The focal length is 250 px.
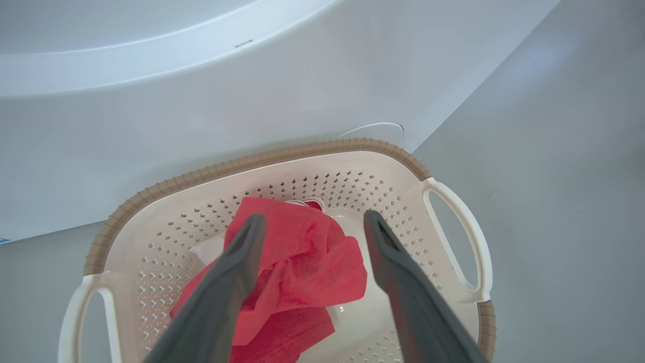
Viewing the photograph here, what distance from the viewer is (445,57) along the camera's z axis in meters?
0.183

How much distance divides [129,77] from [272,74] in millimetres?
72

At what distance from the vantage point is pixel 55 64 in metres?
0.107

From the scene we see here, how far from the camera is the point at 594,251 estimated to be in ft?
1.190

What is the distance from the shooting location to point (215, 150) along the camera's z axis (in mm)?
201

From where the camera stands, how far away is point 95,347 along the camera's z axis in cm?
24.0

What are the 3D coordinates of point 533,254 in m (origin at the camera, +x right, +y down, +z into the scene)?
(0.307, 0.112, 0.346)

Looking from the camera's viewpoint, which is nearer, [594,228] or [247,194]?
[247,194]

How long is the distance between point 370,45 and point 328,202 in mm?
197

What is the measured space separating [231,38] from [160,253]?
7.68 inches

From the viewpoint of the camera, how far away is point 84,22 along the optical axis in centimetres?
10.0

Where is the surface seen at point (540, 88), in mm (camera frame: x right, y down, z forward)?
(457, -185, 492)

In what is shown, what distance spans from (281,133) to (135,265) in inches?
6.23

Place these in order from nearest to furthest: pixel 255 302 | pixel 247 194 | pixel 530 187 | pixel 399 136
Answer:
1. pixel 255 302
2. pixel 247 194
3. pixel 399 136
4. pixel 530 187

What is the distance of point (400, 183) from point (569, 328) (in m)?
0.332

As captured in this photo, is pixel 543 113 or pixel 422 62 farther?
pixel 543 113

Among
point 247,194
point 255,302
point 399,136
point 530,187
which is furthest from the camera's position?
point 530,187

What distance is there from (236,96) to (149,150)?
0.254ft

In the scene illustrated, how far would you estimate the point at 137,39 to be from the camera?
114mm

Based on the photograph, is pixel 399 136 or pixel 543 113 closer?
pixel 399 136

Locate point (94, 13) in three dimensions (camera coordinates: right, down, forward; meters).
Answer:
(-0.097, -0.070, 0.099)

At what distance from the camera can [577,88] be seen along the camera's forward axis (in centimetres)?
51.2

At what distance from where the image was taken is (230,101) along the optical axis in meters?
0.154
